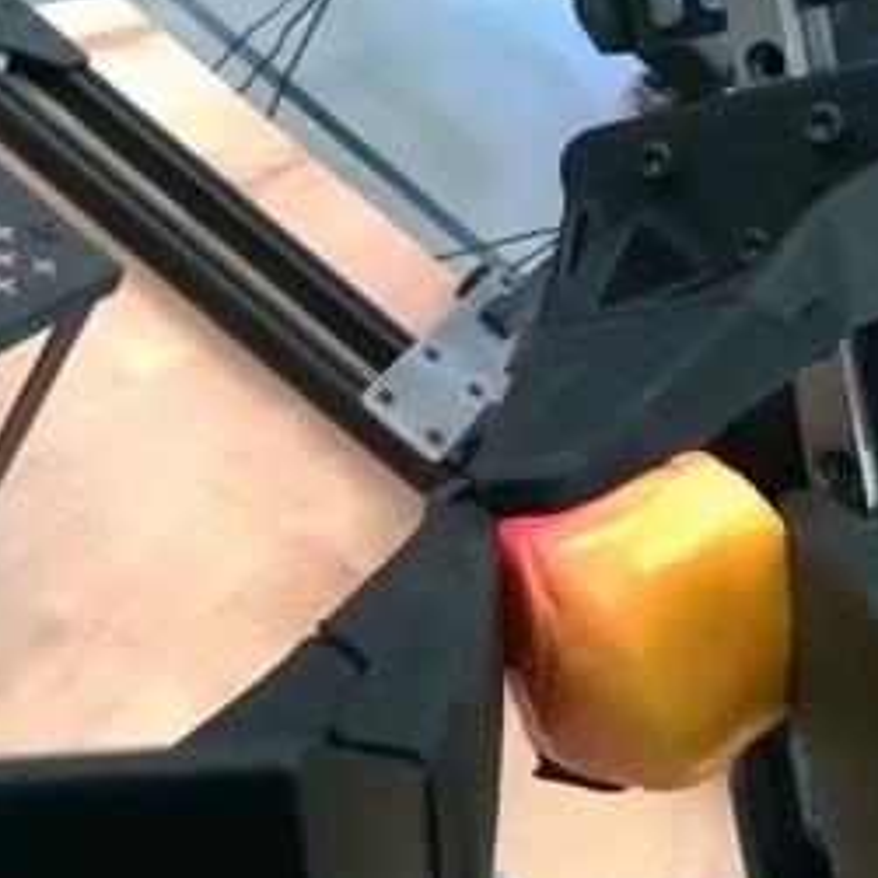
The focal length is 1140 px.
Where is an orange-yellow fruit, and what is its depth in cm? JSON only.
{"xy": [634, 613], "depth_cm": 9.3}
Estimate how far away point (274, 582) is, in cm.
47.4
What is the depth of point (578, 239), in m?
0.159
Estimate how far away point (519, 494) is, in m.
0.102
